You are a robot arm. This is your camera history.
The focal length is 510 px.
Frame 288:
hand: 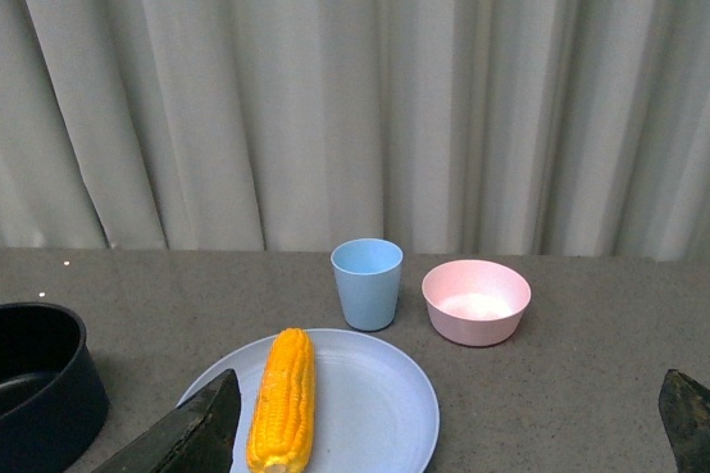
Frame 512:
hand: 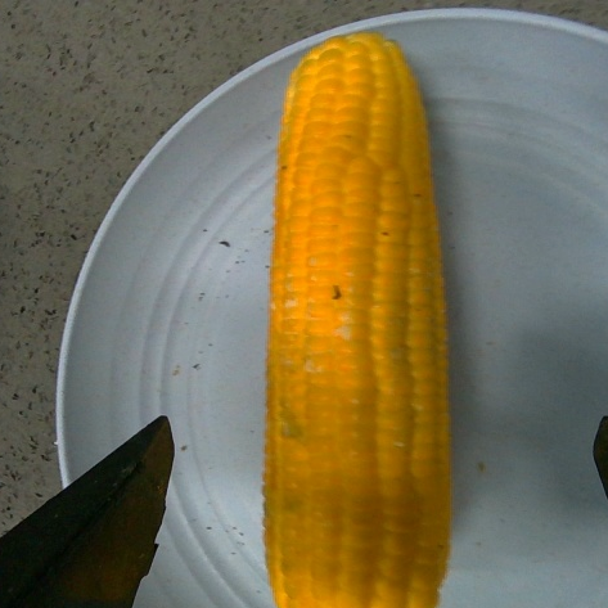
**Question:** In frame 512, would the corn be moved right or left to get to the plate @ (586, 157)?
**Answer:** right

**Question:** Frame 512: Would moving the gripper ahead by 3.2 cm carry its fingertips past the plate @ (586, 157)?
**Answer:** no

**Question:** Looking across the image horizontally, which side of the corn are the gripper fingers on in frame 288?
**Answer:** right

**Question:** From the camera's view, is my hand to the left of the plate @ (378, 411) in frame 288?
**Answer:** no

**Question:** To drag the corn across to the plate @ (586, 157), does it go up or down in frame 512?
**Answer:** up

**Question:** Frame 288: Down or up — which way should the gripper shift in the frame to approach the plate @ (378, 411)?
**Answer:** down

